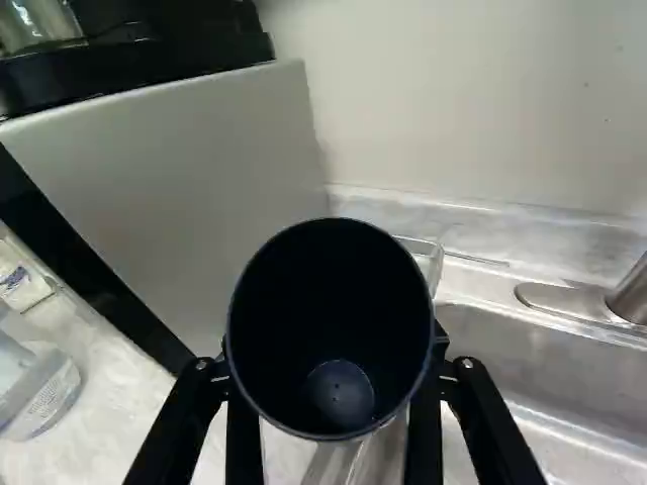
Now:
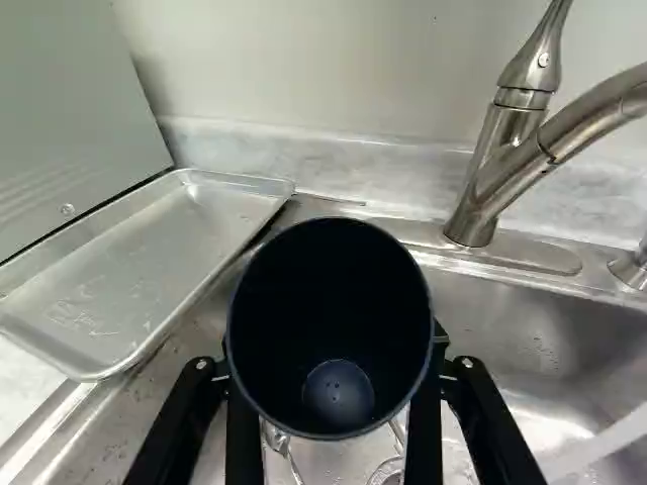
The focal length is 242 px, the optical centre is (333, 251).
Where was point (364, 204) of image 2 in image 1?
[508, 266]
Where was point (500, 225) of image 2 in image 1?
out of view
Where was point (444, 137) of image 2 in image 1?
[604, 213]
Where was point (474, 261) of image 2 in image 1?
[642, 339]
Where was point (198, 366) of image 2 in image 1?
on the gripper
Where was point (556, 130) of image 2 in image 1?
out of view
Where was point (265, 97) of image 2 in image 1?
[420, 174]
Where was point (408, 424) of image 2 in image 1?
on the gripper
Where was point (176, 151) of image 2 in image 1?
[330, 211]
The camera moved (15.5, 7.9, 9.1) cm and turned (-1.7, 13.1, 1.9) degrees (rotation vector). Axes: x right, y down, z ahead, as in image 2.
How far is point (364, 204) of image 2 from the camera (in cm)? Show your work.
Same point in image 1: (508, 266)
Lens distortion: small
Corrected for the turn = (508, 266) rotated by (1.7, -13.1, -1.9) degrees = (435, 253)
Disparity in x = 435 - 364 = 71 px
Pixels from centre = 435 - 333 = 102 px
Depth = (focal length * move right - pixels from centre * move ahead) / disparity = (242 * 15.5 - 102 * 9.1) / 71 = (3751 - 928.2) / 71 = 2822.8 / 71 = 39.8 cm
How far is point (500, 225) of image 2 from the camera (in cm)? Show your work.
Same point in image 1: out of view, so can't triangulate
Depth by eye ≈ 35.7 cm
